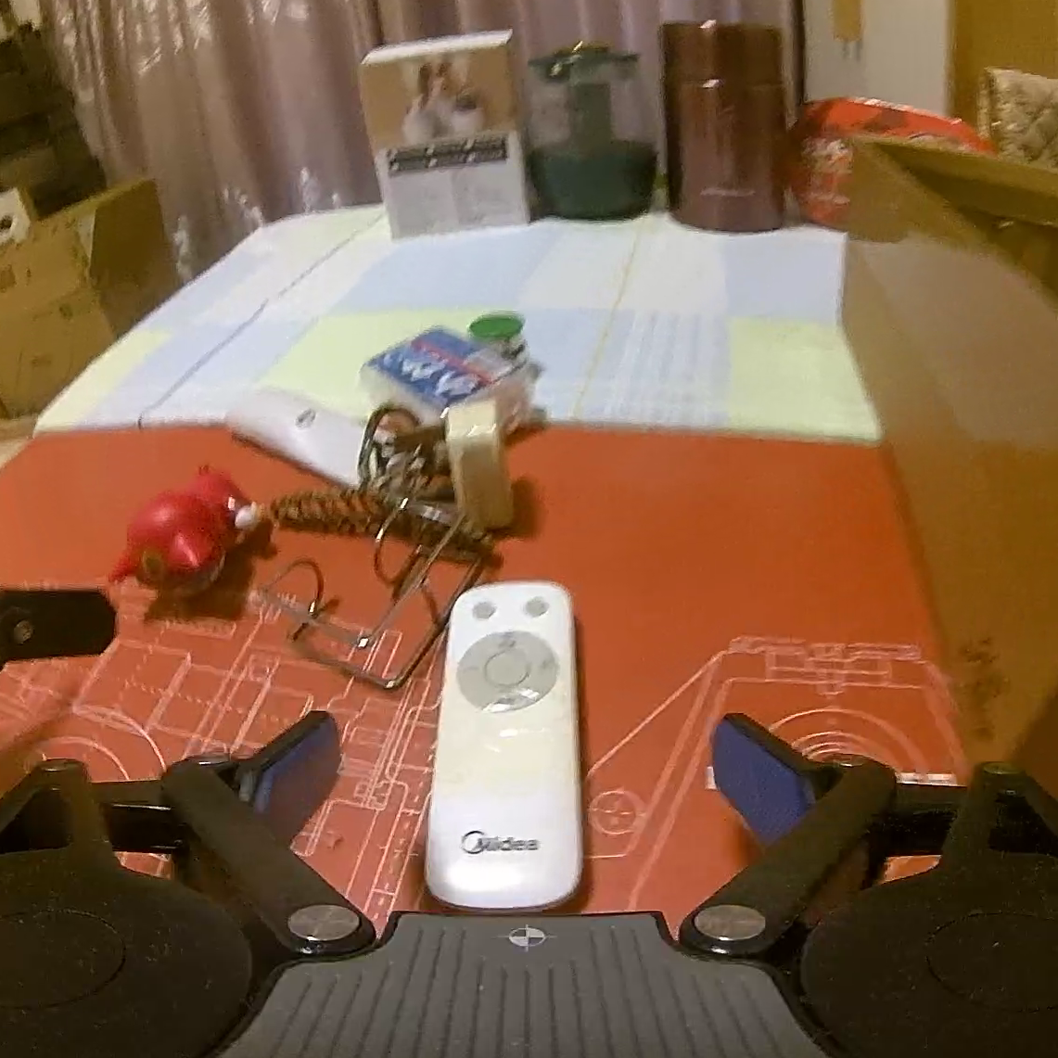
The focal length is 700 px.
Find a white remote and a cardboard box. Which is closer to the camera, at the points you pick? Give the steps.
White remote: at (504, 842), depth ~ 16.6 cm
Cardboard box: at (45, 302), depth ~ 97.6 cm
Depths: 16.6 < 97.6
Closer to the camera: white remote
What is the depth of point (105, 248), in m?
0.958
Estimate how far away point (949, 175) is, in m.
0.307
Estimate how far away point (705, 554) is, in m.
0.266
